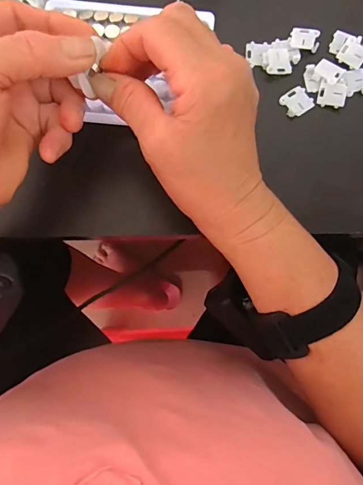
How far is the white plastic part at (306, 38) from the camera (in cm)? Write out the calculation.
Opposite edges: (288, 37), (318, 43)
Actual size ≈ 2.4 cm
Size in the image = √((318 - 288)² + (43 - 37)²) = 31 px
Focal length ≈ 390 px
Distance from the camera = focal length · actual size / size in the image = 390 · 2.4 / 31 = 30.2 cm
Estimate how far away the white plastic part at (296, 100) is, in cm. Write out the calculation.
Opposite edges: (286, 115), (313, 97)
Actual size ≈ 2.4 cm
Size in the image = √((313 - 286)² + (115 - 97)²) = 32 px
Distance from the camera = focal length · actual size / size in the image = 390 · 2.4 / 32 = 29.2 cm
